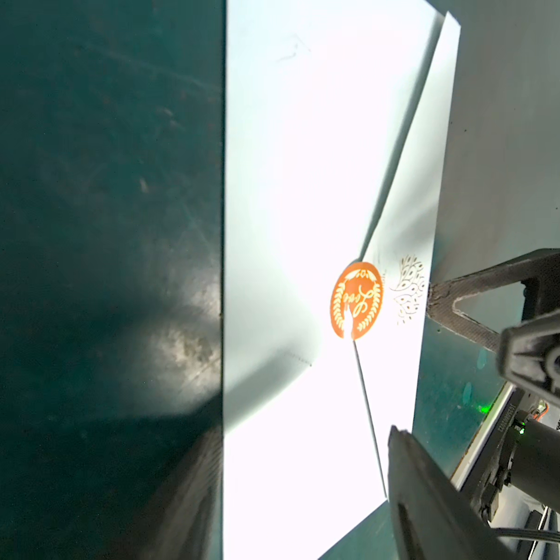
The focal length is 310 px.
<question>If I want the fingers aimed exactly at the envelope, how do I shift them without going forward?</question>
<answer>right 0.006 m; up 0.097 m</answer>
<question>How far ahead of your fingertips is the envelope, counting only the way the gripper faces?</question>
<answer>0.054 m</answer>
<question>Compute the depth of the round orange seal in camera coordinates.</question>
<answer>0.128 m</answer>
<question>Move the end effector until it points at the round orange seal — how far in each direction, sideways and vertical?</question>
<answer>right 0.019 m; up 0.020 m</answer>
